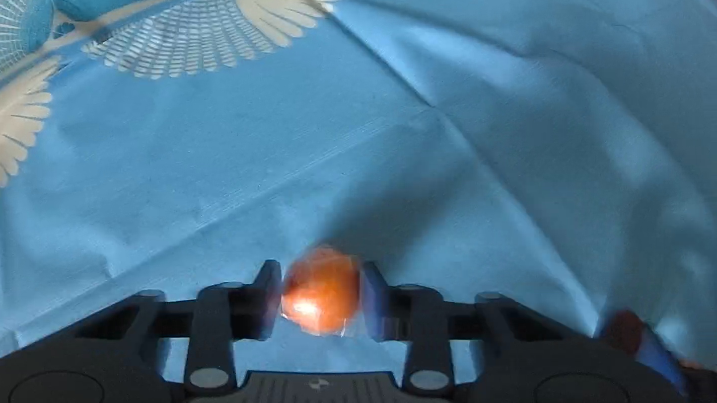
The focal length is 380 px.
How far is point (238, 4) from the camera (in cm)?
29.0
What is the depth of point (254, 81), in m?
0.25
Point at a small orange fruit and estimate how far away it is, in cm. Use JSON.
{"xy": [320, 294], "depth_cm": 13.5}
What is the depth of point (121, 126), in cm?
23.5
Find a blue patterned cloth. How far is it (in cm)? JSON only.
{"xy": [496, 100], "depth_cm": 23.3}
